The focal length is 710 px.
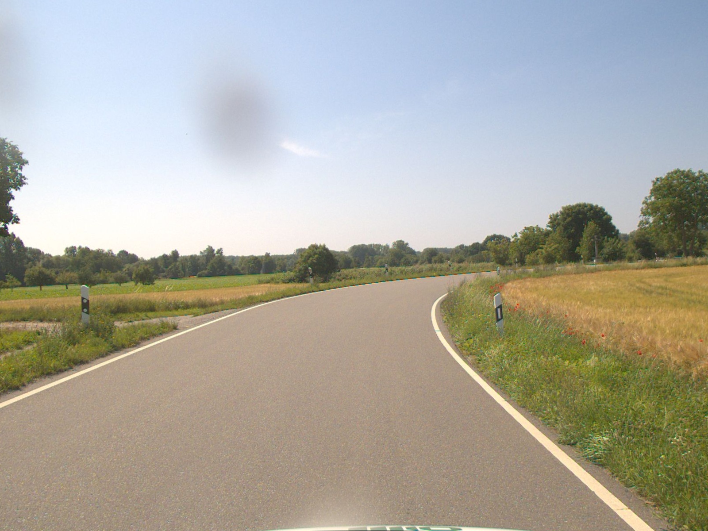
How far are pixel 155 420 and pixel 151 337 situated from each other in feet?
25.3

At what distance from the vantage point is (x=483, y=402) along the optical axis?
8.14 meters

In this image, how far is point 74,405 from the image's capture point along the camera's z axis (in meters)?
7.78

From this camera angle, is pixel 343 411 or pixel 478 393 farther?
pixel 478 393

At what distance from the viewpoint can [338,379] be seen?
382 inches

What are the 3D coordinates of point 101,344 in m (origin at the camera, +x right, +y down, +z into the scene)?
(-4.14, 1.23, 11.83)

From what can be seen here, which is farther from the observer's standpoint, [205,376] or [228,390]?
[205,376]

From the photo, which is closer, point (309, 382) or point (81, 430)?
point (81, 430)

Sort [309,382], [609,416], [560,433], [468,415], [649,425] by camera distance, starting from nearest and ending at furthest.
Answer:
[649,425] < [609,416] < [560,433] < [468,415] < [309,382]

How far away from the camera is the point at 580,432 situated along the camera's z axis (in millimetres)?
6016

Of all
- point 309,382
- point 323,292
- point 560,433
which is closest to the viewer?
point 560,433

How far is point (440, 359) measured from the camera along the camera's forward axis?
480 inches

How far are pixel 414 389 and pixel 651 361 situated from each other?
10.3 ft

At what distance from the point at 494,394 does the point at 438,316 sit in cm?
1162

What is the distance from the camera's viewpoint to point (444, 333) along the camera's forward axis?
15970 millimetres

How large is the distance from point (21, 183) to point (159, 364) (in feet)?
104

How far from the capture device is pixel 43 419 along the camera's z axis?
7.06 m

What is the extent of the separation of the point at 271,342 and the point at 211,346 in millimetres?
1354

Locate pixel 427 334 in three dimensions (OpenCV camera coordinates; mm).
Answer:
(1633, 1461, 15920)

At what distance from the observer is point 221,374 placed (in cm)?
1000

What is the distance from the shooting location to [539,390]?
7959mm

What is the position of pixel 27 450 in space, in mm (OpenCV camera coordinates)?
(-2676, 1445, 5923)

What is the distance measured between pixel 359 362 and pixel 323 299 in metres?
16.6
